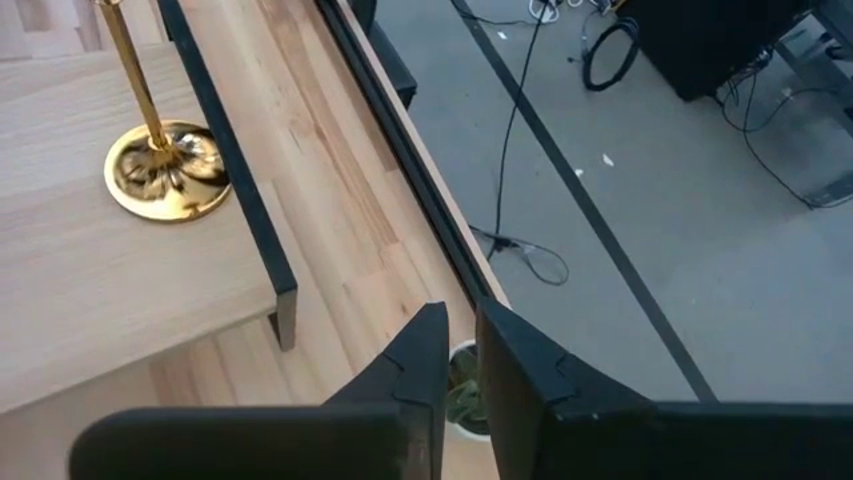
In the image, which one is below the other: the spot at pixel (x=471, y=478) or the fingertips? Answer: The spot at pixel (x=471, y=478).
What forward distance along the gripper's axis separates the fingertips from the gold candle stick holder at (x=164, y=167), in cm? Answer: ~13.7 cm.
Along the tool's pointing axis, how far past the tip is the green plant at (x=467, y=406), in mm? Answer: ~159 mm.
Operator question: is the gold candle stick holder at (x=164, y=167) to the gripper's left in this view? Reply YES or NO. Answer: YES.
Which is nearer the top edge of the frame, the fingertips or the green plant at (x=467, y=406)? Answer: The fingertips.
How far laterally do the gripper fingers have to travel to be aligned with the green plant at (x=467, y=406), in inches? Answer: Right by 0.8 in.
